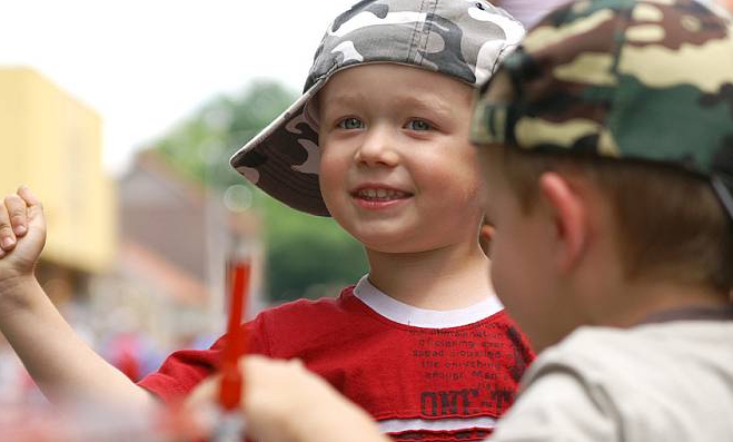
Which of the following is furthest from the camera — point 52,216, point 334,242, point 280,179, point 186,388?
point 334,242

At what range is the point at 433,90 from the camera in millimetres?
2388

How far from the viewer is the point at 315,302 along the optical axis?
2.49 meters

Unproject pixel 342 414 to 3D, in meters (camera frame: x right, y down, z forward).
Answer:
(-0.02, 0.19, 1.50)

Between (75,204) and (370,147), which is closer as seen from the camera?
(370,147)

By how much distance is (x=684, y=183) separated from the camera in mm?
1605

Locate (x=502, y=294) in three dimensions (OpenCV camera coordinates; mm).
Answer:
(158, 85, 1743)

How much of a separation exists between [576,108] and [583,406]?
32cm

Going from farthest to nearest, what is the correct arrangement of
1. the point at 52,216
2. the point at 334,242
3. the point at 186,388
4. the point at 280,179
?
the point at 334,242 → the point at 52,216 → the point at 280,179 → the point at 186,388

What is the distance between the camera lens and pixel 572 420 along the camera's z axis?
4.90 feet

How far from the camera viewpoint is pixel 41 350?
87.6 inches

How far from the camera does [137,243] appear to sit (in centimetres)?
6434

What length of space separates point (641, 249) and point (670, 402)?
0.19m

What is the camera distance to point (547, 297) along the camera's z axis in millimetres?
1688

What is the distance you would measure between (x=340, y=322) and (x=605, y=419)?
38.3 inches

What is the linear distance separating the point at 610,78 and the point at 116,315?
32.8 meters

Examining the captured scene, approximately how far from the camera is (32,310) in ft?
7.25

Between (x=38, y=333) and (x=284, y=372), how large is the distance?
0.83 metres

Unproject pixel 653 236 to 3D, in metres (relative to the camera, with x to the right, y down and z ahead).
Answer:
(0.31, 0.02, 1.62)

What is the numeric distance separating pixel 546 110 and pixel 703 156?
0.17 metres

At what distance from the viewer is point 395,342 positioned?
2376 millimetres

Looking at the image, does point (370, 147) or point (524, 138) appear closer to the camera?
point (524, 138)

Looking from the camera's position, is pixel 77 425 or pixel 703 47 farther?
pixel 703 47
